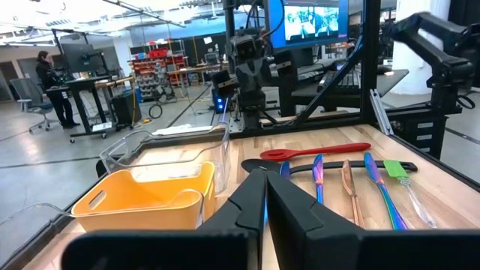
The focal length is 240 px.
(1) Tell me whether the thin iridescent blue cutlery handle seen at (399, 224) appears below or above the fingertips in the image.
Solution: below
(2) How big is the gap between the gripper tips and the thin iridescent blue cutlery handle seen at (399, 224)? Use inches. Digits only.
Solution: 13.0
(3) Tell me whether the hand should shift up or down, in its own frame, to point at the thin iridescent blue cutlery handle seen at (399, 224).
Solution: down
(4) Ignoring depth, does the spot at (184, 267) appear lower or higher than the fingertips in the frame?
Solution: lower
